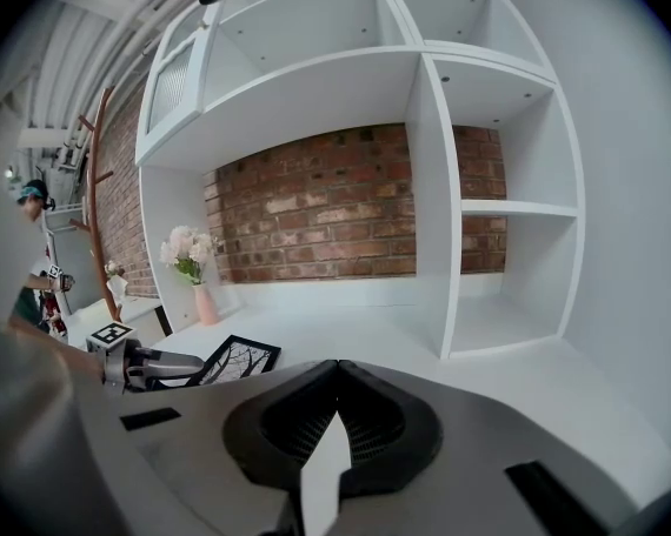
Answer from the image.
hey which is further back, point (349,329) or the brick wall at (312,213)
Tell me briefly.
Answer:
The brick wall at (312,213) is further away.
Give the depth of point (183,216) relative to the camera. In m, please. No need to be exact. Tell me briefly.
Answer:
Maybe 0.48 m.
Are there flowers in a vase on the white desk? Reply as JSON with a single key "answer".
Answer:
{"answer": "yes"}
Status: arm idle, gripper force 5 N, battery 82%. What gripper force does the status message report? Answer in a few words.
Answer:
The force is 5 N.
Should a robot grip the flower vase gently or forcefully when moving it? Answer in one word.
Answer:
Gently
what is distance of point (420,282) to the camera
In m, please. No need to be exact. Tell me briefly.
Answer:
Roughly 0.42 m from the viewpoint.
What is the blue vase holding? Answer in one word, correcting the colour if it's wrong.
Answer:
Pink
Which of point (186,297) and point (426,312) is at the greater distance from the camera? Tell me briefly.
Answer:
Point (186,297) lies farther out.
